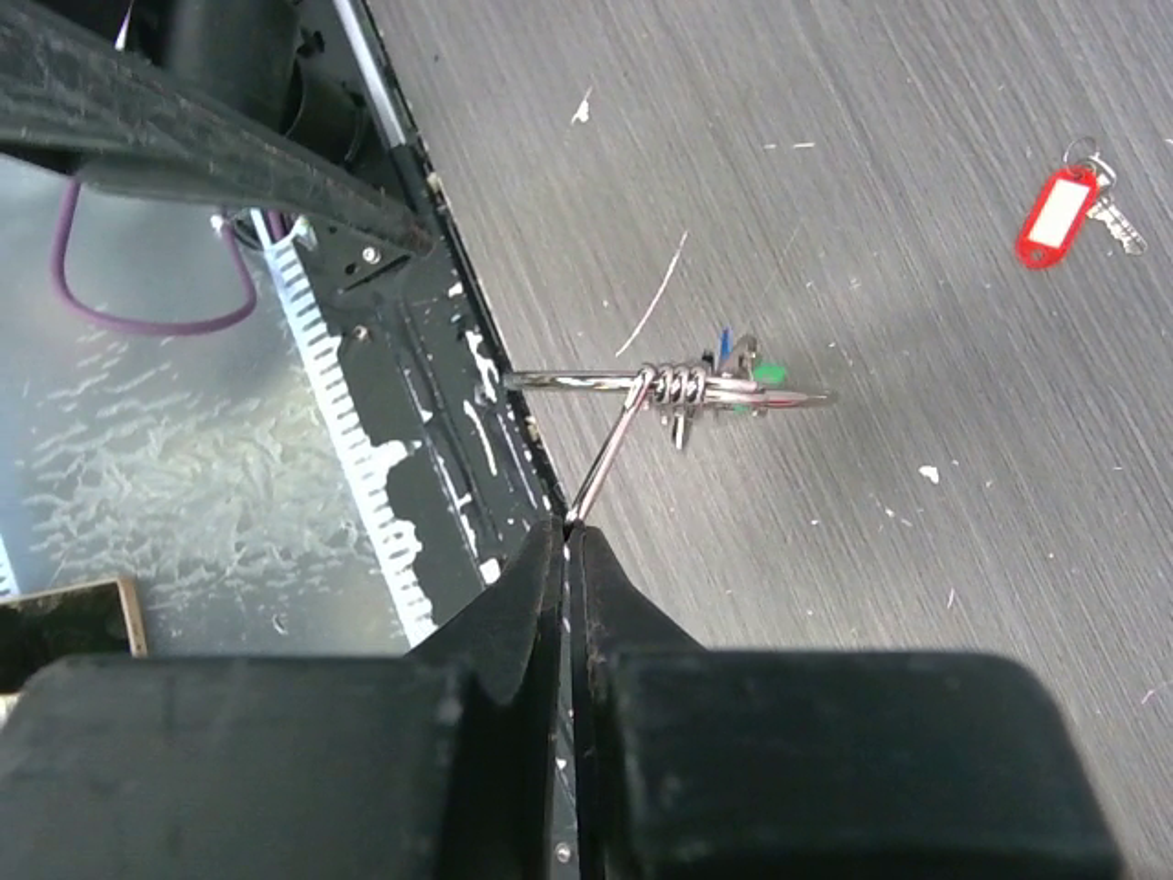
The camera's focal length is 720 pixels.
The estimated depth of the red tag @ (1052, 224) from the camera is 34 cm.
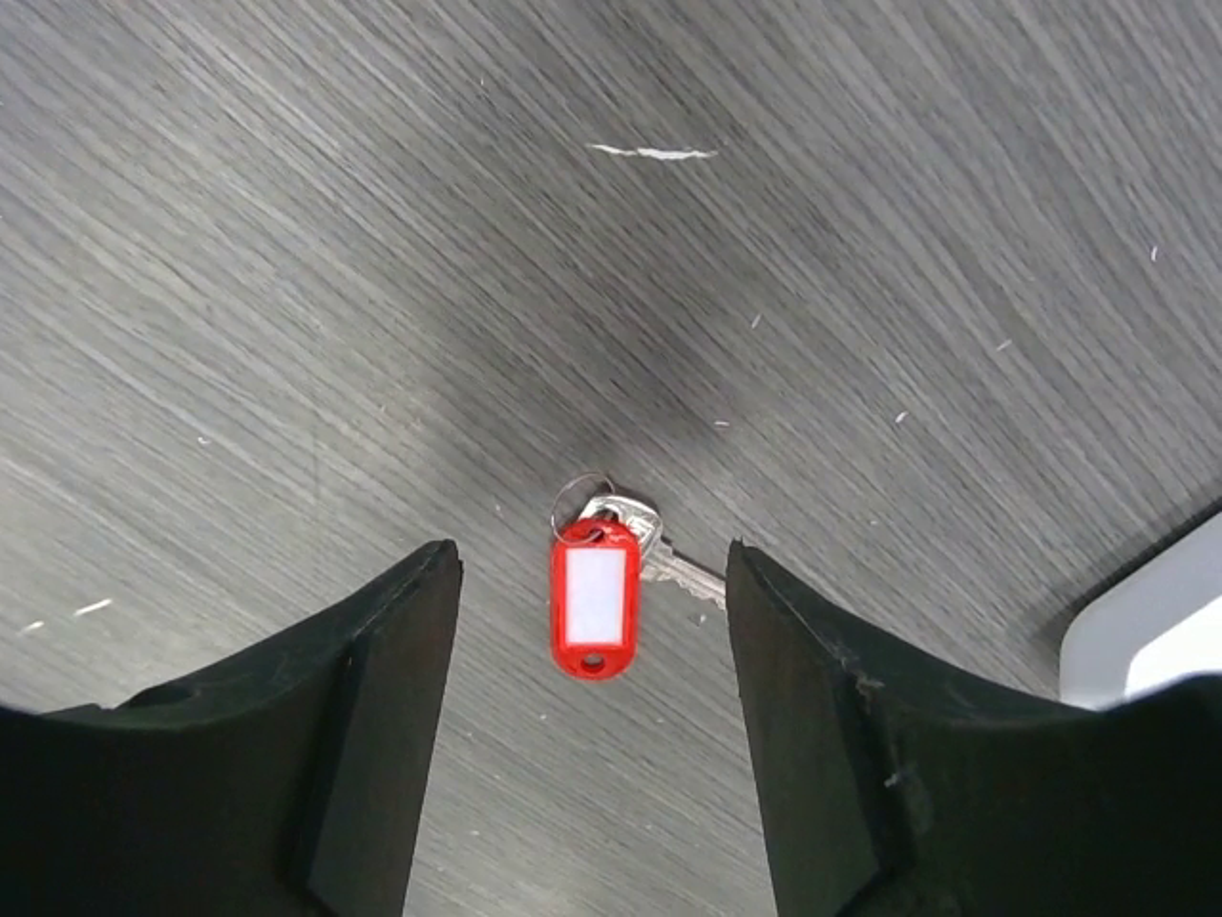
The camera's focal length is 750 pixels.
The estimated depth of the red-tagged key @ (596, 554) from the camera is 18 cm.
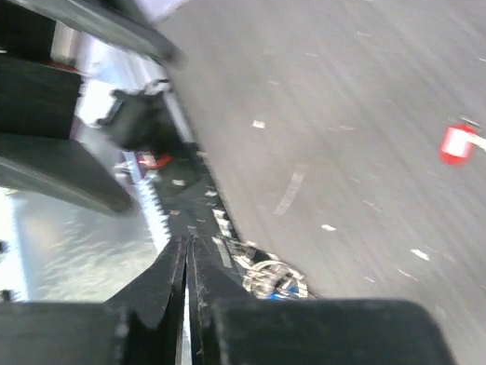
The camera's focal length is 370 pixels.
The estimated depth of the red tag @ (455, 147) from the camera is 42 cm.
